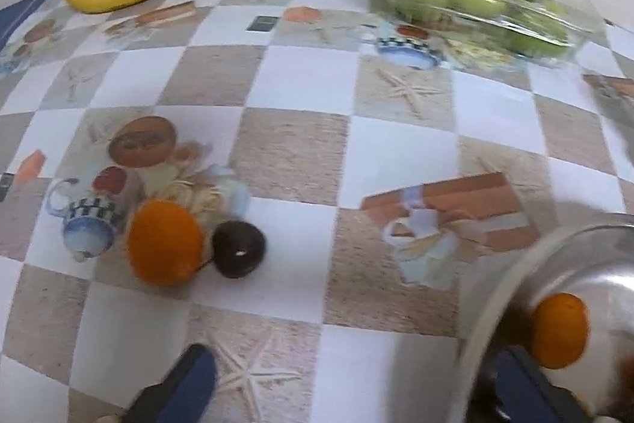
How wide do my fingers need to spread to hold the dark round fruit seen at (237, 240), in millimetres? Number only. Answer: 25
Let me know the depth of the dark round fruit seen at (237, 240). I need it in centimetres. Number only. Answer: 16.5
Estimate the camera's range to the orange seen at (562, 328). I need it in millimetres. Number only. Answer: 146
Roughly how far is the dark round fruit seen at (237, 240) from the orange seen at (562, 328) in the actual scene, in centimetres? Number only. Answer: 15.5
